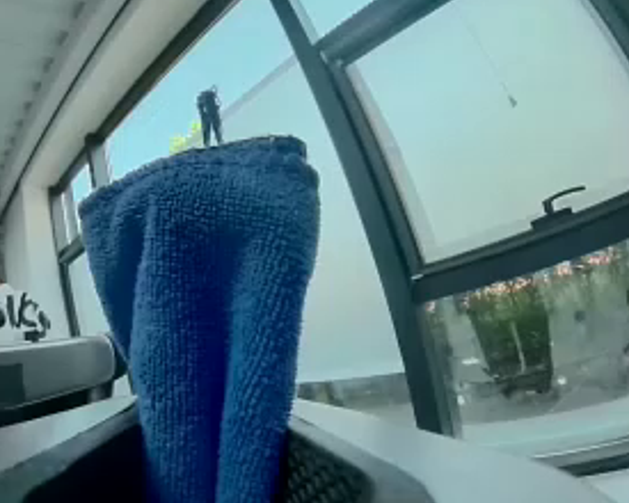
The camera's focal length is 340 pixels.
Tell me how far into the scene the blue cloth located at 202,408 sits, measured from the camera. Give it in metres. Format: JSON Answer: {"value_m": 0.076}
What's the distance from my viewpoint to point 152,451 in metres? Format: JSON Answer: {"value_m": 0.074}
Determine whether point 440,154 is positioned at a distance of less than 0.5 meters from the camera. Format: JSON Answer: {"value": false}
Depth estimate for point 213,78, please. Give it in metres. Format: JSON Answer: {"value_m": 1.472}
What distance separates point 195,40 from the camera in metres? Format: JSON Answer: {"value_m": 1.479}
